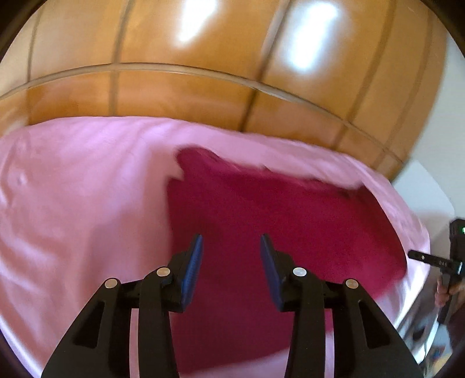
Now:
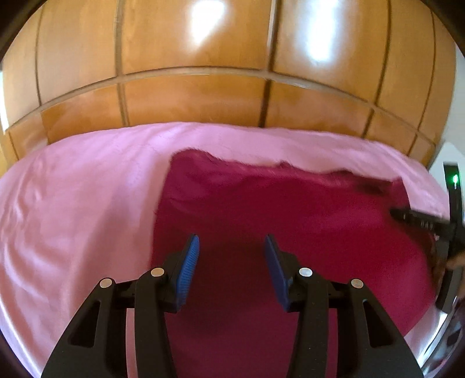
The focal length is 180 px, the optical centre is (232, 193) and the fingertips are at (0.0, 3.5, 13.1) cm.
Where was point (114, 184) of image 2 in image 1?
[110, 174]
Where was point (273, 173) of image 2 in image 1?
[262, 175]
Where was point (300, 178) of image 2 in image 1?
[285, 180]
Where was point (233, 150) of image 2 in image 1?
[221, 152]
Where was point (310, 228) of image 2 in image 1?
[296, 228]
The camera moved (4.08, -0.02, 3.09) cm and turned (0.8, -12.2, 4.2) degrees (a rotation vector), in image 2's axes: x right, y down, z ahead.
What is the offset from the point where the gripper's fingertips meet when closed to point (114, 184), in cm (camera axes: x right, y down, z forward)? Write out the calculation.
Same point in image 1: (110, 174)
Lens distortion: large, but it has little effect on this depth
Without the rotation = (110, 174) rotated by (-0.8, 12.2, -4.2) degrees = (159, 185)
Parallax in x = 159 − 114 = 45 px
Pixels from centre = 159 − 232 = -73 px
Depth = (focal length × move right − pixels from centre × move ahead) / parallax = (180 × 4.08 − (-73) × 3.09) / 45 = (734.4 − (-225.57)) / 45 = 959.97 / 45 = 21.3 cm
Right of the camera ≈ -16.5 cm
Down from the camera ≈ -1.3 cm
From the fingertips = (right, down, depth) − fingertips = (-16.5, -1.3, 21.3) − (0.0, 3.5, 13.1) = (-16.5, -4.8, 8.2) cm
Would closing now pinch that exact spot? no
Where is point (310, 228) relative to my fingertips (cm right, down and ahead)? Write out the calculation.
Same point in image 1: (296, 228)
Lens distortion: too large to triangulate
Depth ≈ 16.6 cm
Right of the camera ≈ 7.9 cm
Down from the camera ≈ 3.6 cm
From the fingertips = (right, down, depth) − fingertips = (7.9, 3.6, 16.6) − (0.0, 3.5, 13.1) = (7.9, 0.1, 3.5) cm
Would closing now pinch that exact spot? no
